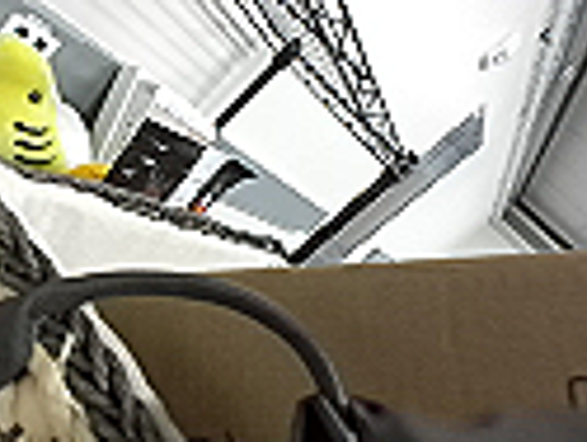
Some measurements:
[INFO] camera-to-spot at (x=241, y=44) distance: 30.1 inches
[INFO] range to the spot at (x=237, y=63): 30.7 inches
[INFO] farther from lens, the spot at (x=270, y=110) or the spot at (x=180, y=77): the spot at (x=270, y=110)
[INFO] depth at the spot at (x=199, y=30): 27.2 inches
[INFO] the spot at (x=199, y=96) range from camera: 30.3 inches
[INFO] the spot at (x=152, y=54) camera range: 26.1 inches
